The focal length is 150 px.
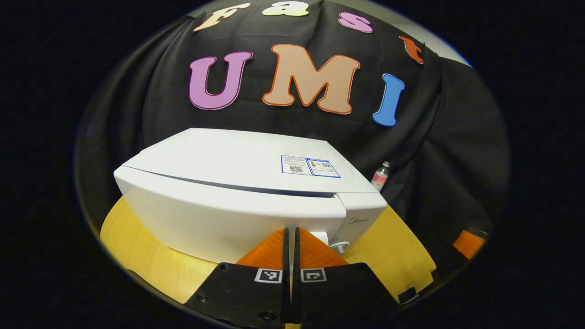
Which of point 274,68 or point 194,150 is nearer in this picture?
point 194,150

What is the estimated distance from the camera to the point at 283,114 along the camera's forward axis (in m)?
0.513

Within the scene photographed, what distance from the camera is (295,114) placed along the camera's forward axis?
20.22 inches

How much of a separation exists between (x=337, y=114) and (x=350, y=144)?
0.158m

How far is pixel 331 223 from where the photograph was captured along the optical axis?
139 mm

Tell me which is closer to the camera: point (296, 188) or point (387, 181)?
point (296, 188)

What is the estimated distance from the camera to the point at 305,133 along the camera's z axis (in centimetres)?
55.5

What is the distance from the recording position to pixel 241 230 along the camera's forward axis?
0.135 m

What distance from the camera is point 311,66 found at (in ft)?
1.350

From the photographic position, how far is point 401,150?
0.625 m

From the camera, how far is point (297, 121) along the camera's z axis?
530 millimetres

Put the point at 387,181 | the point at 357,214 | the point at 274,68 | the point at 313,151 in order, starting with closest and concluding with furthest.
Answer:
the point at 357,214 < the point at 313,151 < the point at 274,68 < the point at 387,181

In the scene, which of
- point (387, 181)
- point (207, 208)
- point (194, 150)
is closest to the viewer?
point (207, 208)

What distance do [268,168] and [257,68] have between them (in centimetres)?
48.8

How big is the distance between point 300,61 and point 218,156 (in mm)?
489

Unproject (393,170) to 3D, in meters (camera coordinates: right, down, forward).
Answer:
(0.588, 0.018, 0.698)

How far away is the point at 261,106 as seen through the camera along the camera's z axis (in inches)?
19.48

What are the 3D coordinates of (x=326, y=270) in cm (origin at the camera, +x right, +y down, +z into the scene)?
(2.0, 6.9, 6.4)

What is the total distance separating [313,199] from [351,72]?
23.11 inches

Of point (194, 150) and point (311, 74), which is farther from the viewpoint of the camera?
point (311, 74)

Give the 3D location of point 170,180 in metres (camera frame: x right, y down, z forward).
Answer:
(-0.138, 0.016, 0.122)

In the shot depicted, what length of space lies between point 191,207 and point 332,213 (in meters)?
0.140

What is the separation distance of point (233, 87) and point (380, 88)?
61.7cm
